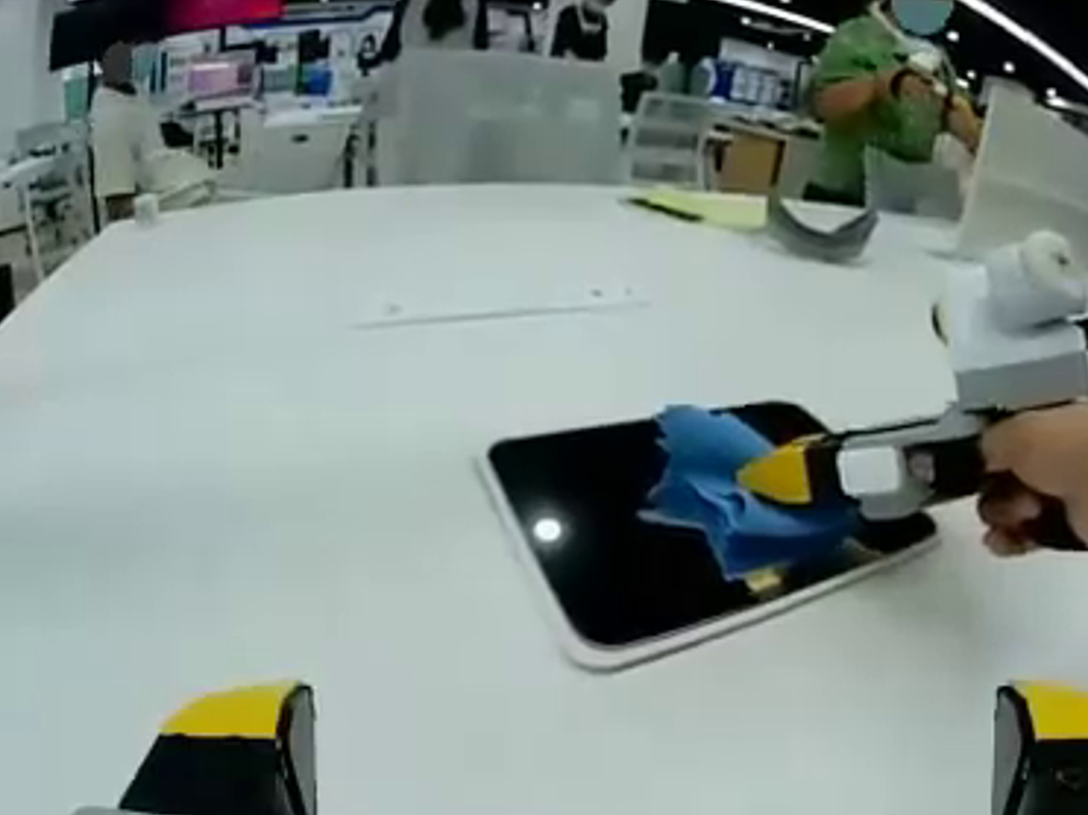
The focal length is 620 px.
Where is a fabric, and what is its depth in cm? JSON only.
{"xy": [901, 127], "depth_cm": 137.7}
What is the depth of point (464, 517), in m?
0.305
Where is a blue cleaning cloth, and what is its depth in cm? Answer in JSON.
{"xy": [758, 535], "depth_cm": 29.7}
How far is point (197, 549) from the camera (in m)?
0.246
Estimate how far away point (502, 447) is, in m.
0.354
